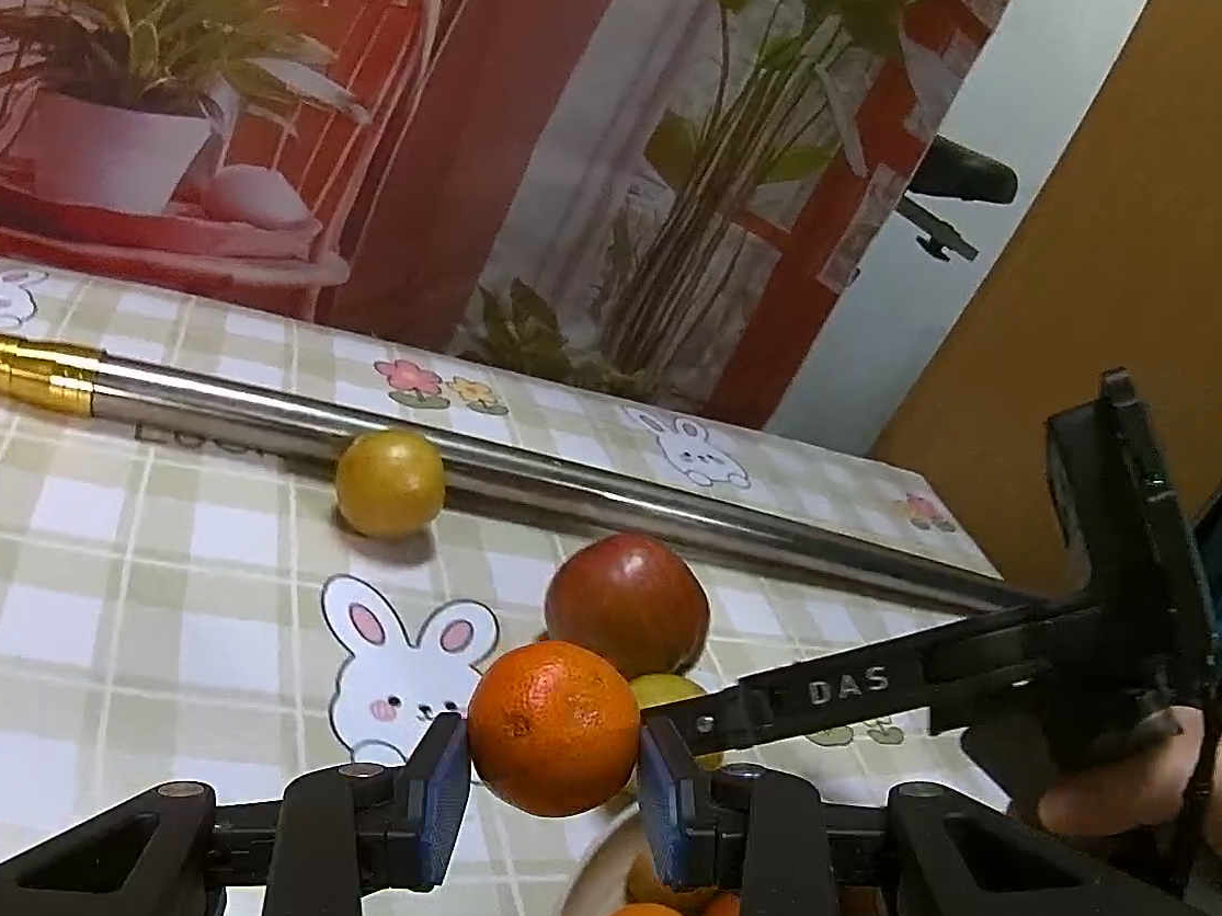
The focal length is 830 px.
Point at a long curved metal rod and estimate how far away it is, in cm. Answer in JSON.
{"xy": [68, 379], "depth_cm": 30.9}
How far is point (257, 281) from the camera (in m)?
0.625
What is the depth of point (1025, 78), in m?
1.015
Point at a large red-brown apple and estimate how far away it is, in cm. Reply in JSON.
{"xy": [621, 596], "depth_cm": 31.0}
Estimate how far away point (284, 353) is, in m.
0.438
